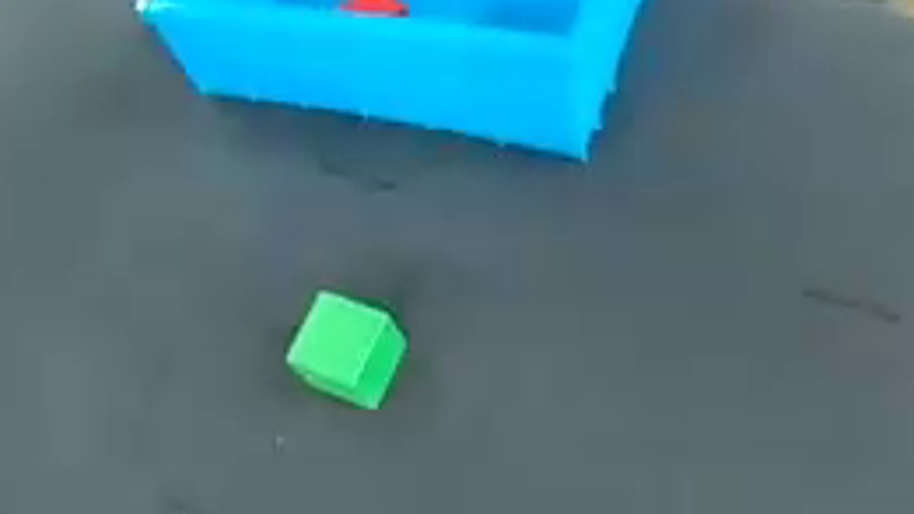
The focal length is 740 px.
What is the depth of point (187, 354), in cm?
29.3
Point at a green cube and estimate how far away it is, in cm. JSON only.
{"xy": [351, 351], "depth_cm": 25.5}
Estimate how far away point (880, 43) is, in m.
0.32
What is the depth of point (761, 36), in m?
0.33
